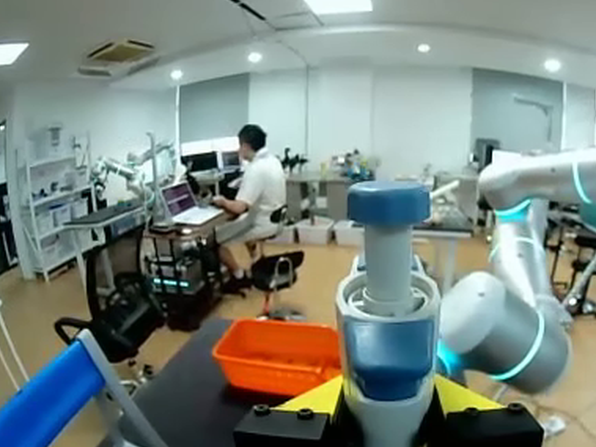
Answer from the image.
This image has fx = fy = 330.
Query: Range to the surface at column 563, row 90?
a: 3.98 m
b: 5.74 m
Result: a
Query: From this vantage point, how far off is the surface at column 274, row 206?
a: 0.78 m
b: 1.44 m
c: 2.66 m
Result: c
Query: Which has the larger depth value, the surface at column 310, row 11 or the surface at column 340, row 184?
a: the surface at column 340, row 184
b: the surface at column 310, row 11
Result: a
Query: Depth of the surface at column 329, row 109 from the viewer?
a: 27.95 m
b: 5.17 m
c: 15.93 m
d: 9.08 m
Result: b
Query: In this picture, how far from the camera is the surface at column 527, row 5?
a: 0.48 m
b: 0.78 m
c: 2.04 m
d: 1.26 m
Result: c
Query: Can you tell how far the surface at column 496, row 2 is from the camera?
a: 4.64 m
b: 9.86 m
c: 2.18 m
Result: c
